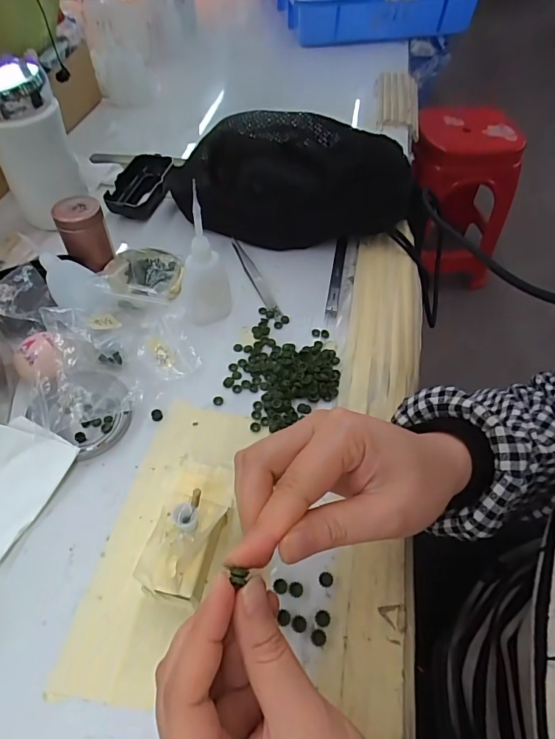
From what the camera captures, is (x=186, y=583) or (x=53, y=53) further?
(x=53, y=53)

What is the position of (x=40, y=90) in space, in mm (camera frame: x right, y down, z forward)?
(-223, -261, 405)

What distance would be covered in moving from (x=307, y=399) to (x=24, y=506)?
21.9 cm

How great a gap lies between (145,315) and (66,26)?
0.509 meters

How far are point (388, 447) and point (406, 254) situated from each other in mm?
313

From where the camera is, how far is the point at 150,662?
0.787 ft

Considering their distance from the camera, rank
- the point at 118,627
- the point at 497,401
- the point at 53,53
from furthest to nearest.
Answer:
1. the point at 53,53
2. the point at 497,401
3. the point at 118,627

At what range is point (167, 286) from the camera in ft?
1.363

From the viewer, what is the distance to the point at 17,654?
0.239m

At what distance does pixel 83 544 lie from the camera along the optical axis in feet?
0.910

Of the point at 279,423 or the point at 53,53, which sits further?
the point at 53,53

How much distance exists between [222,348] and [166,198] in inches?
9.78

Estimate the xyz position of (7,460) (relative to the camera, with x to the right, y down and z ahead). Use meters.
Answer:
(-0.190, 0.064, 0.292)

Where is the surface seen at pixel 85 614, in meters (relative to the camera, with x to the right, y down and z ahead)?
(-0.117, 0.149, 0.253)

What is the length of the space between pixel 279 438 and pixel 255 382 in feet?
0.507

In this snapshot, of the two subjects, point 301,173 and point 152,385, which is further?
point 301,173

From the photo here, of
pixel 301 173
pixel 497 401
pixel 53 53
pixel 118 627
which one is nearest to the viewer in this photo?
pixel 118 627

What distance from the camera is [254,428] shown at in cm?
33.7

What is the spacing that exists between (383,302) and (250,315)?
125 millimetres

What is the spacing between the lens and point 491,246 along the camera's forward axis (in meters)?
1.471

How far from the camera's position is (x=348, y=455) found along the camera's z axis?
0.202 m

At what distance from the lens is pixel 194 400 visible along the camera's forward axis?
349 millimetres

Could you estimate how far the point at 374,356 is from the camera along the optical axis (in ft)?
1.245
